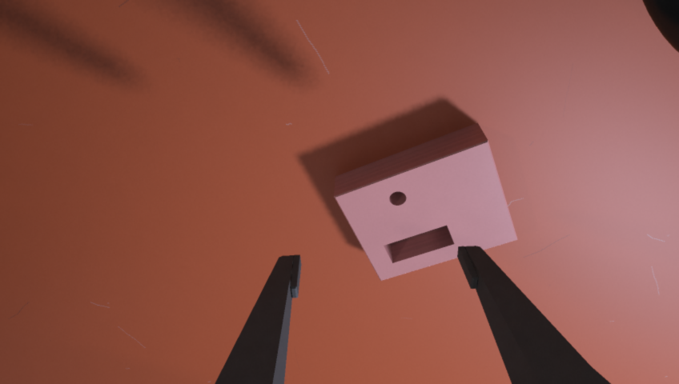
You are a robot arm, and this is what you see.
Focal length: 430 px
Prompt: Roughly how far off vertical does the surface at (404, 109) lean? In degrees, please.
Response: 90

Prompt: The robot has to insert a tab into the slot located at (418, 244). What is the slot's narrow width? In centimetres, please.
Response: 1.1

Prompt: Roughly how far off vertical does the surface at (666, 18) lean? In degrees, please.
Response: 23

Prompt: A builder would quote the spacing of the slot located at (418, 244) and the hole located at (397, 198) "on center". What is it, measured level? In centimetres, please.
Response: 2.7

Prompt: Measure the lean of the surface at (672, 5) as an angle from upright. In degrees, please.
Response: 44

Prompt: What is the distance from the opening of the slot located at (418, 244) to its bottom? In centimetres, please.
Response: 1.2

